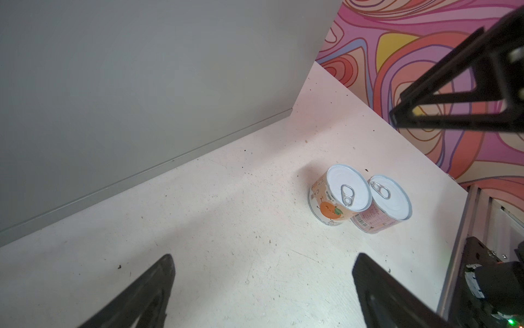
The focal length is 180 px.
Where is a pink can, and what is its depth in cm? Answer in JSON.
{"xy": [390, 210], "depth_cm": 27.6}
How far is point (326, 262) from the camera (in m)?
0.27
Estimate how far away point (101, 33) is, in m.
0.12
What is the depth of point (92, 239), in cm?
20.6
